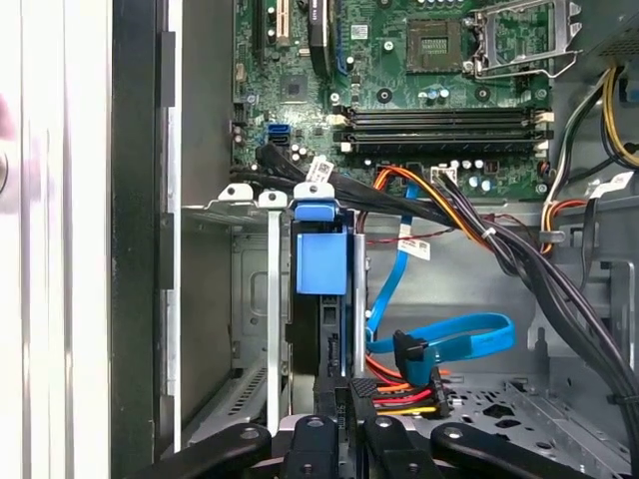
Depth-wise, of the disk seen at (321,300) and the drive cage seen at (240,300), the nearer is the disk.
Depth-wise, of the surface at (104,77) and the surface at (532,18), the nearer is the surface at (532,18).
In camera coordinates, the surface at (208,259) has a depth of 10.5 inches.
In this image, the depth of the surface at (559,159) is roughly 11.6 inches.
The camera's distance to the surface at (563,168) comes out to 11.5 inches.
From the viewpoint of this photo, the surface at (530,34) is 11.7 inches away.
